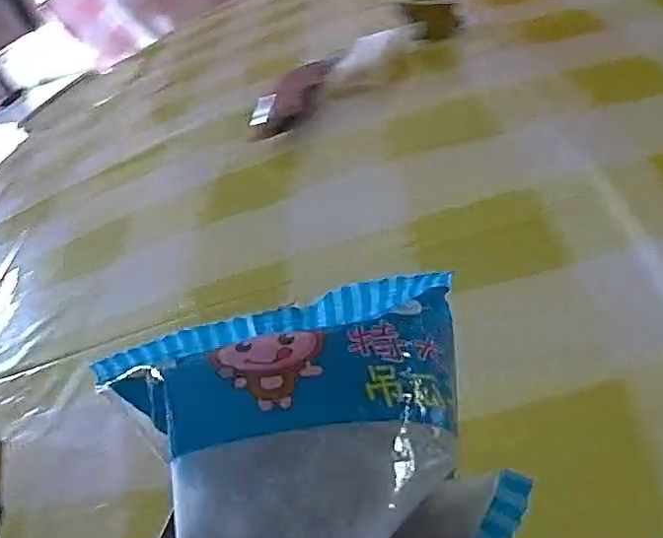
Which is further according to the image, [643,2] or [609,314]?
[643,2]

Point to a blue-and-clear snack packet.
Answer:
(315, 503)

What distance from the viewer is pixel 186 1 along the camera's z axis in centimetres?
119.2

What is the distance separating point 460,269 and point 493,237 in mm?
21

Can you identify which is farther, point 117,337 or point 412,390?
point 117,337

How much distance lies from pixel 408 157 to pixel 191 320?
13.8 centimetres

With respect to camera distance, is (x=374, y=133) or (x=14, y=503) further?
(x=374, y=133)

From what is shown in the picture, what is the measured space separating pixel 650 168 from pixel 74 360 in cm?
28.3

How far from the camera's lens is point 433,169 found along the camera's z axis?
29.2 centimetres

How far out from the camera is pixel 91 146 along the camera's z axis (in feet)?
1.859

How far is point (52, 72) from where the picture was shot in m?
3.281

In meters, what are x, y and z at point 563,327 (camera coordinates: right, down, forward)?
(0.076, 0.018, 0.188)

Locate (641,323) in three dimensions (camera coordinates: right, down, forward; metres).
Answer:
(0.100, 0.015, 0.177)

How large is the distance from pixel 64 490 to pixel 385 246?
16.6 cm

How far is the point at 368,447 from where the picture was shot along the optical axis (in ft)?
0.296

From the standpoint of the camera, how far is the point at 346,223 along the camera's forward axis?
0.282m

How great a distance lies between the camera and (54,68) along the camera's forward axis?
127.47 inches

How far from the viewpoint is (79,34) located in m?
1.224
